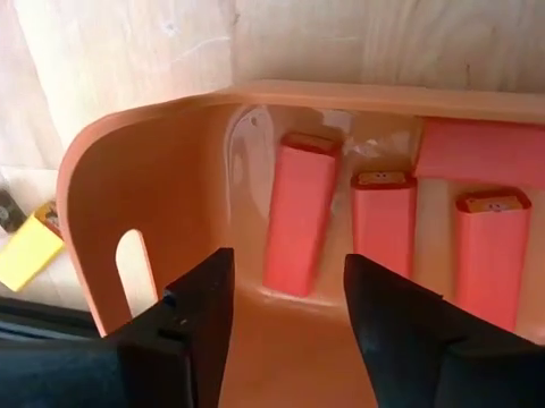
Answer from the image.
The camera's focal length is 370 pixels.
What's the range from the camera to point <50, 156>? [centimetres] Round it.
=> 18 centimetres.
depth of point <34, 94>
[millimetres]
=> 165 millimetres.
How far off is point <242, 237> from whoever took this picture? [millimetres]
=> 180 millimetres.
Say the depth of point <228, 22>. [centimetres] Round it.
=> 13 centimetres.
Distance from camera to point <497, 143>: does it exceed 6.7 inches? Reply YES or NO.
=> NO.
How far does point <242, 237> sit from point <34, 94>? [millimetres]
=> 116 millimetres.
